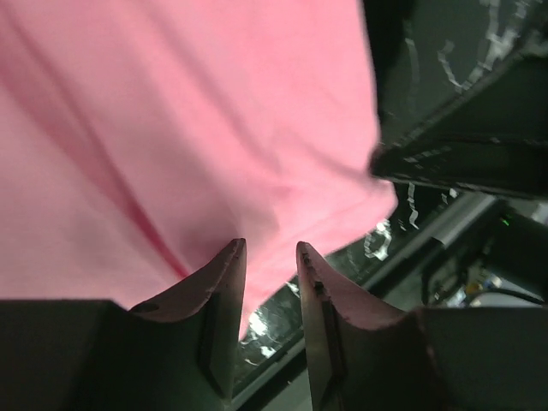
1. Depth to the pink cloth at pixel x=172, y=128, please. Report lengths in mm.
about 119 millimetres
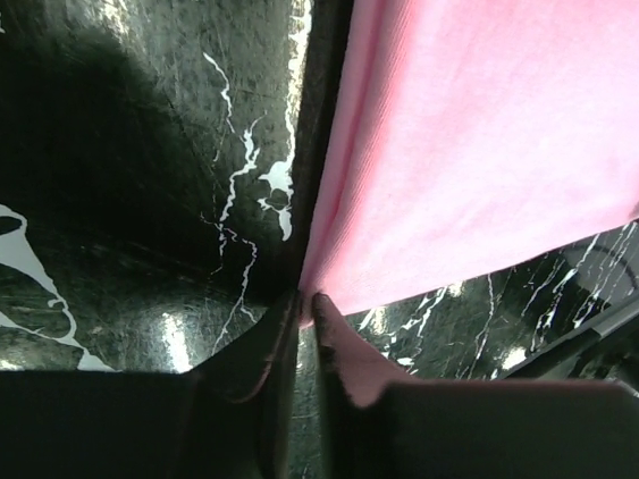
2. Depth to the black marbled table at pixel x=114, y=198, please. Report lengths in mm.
about 101 millimetres
